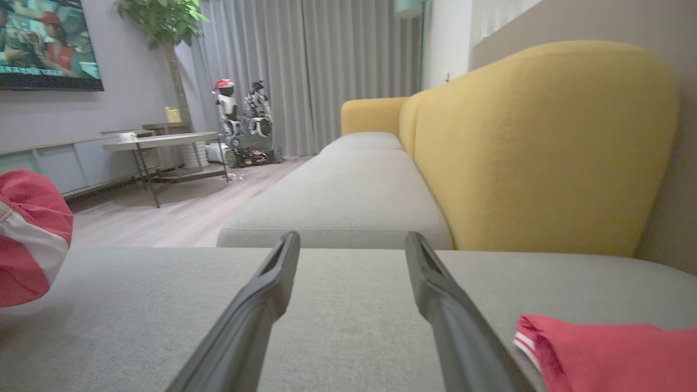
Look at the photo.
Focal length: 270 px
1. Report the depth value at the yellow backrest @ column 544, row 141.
Estimated at 42.3 cm.
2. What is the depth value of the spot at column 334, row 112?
About 354.8 cm from the camera.
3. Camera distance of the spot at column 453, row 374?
6.3 cm or so.
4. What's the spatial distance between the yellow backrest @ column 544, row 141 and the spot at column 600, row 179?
Just about 11.8 cm.
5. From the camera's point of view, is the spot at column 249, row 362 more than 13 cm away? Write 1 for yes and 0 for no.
0
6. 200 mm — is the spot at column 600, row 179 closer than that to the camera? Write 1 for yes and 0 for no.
0
